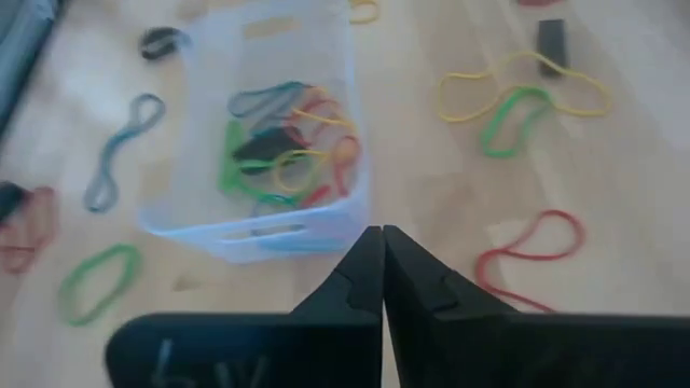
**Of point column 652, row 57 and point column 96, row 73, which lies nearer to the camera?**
In this photo, of point column 652, row 57 and point column 96, row 73, the one closer to the camera is point column 652, row 57.

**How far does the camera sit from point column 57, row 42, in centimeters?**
Measured from the camera, point column 57, row 42 is 47.1 centimetres away.

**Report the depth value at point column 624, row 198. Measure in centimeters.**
The z-distance from the camera to point column 624, row 198 is 23.3 centimetres.

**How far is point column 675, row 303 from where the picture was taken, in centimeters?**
Point column 675, row 303 lies at roughly 20.0 centimetres from the camera.

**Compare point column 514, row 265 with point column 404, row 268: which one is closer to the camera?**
Comparing how far point column 514, row 265 and point column 404, row 268 are from the camera, the nearer is point column 404, row 268.

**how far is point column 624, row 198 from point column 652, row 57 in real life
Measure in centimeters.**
Measured point to point, point column 652, row 57 and point column 624, row 198 are 14.1 centimetres apart.

